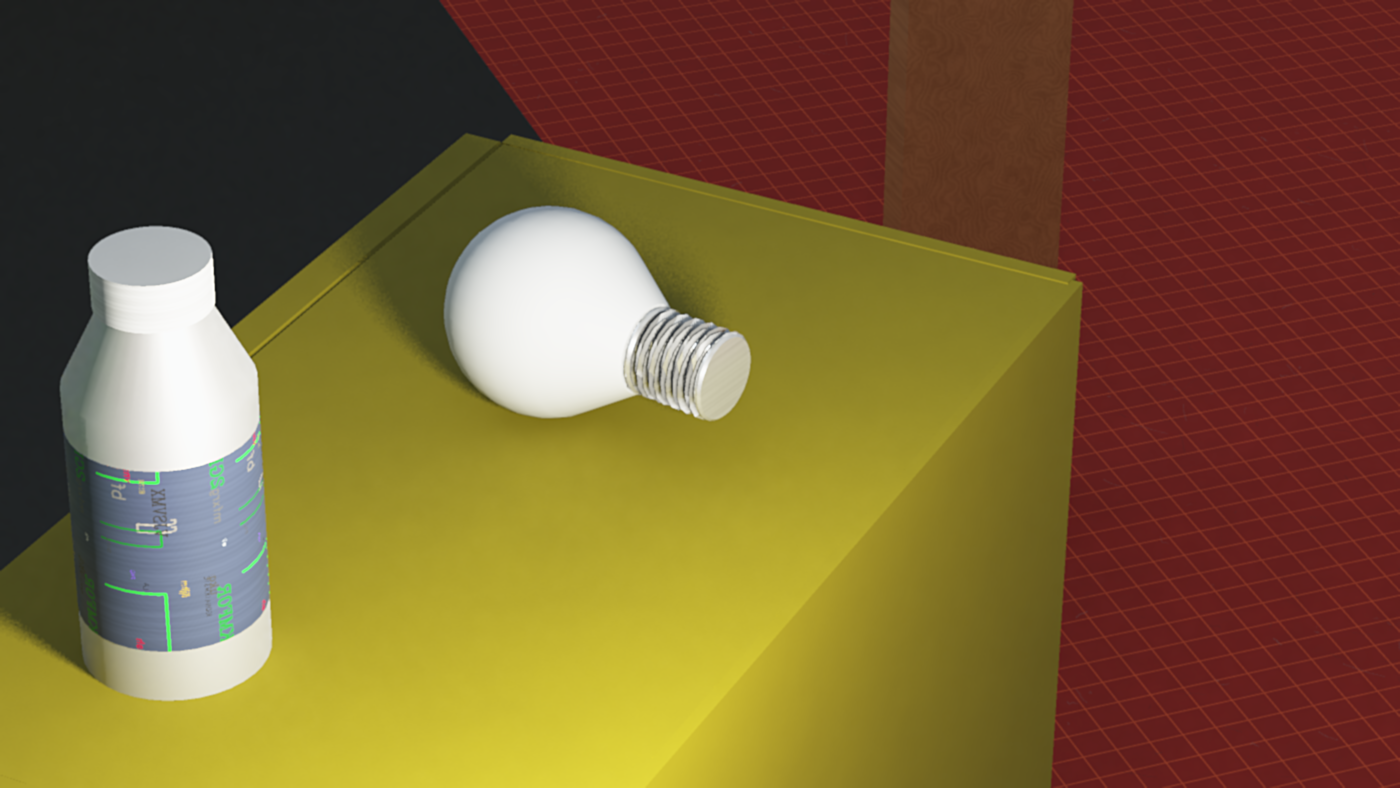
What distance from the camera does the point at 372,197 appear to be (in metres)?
2.289

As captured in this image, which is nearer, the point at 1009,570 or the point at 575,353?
the point at 575,353

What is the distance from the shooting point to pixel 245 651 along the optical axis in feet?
3.466

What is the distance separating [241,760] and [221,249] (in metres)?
1.227

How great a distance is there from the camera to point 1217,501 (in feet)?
10.967

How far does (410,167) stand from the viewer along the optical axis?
2319 mm

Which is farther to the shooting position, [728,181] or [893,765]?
[728,181]

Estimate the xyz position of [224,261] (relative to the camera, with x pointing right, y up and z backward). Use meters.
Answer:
(-0.255, 0.071, -2.226)

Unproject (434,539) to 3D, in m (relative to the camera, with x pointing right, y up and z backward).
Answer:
(-0.071, -0.039, -1.117)

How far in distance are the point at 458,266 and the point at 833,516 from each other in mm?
126

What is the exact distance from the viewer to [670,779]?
103.7 cm

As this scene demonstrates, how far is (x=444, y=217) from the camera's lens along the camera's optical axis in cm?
127.0

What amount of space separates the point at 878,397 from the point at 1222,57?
114.02 inches

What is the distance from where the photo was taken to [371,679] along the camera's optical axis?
3.481 ft

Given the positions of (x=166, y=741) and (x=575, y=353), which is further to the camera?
(x=575, y=353)

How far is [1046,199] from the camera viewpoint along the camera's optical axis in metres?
3.197

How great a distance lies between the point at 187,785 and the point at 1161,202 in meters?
2.816
